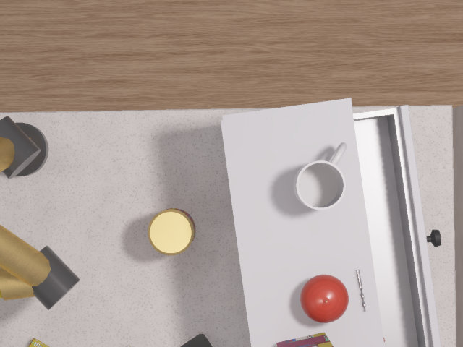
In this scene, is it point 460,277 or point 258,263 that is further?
point 460,277

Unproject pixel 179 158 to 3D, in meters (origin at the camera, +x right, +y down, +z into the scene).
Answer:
(-0.087, -0.025, 2.103)

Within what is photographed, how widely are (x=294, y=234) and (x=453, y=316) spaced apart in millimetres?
415

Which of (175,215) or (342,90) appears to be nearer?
(175,215)

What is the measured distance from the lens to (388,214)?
6.432ft

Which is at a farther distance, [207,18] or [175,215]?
[207,18]

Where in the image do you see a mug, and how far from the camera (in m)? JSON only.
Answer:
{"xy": [321, 182], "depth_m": 1.834}

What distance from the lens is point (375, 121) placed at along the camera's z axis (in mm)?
1962

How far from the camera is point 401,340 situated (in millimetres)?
1959

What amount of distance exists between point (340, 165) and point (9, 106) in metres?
1.393

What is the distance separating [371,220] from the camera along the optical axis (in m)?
1.960

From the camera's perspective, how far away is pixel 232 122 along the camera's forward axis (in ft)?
6.031

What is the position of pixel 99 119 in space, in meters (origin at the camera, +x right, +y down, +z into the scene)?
(-0.222, -0.091, 2.104)

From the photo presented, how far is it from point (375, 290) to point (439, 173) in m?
0.346

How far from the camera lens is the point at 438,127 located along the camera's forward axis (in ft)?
6.903

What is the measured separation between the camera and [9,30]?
3.035m

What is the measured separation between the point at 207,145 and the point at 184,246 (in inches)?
7.93

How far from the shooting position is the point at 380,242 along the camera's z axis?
6.431 ft
